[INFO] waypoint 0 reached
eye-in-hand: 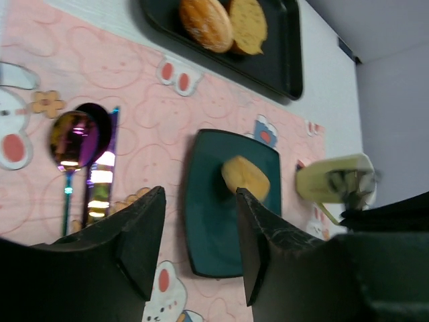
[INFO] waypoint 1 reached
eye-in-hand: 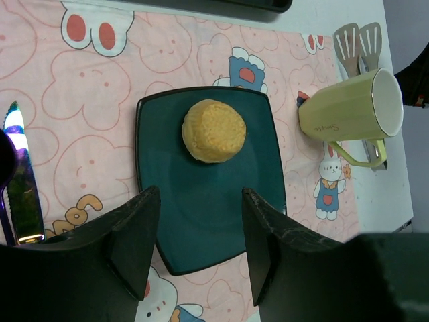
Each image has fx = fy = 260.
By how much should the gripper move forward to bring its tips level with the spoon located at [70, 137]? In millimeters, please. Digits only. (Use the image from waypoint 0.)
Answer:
72
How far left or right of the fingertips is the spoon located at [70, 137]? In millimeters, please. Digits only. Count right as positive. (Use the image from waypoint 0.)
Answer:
-111
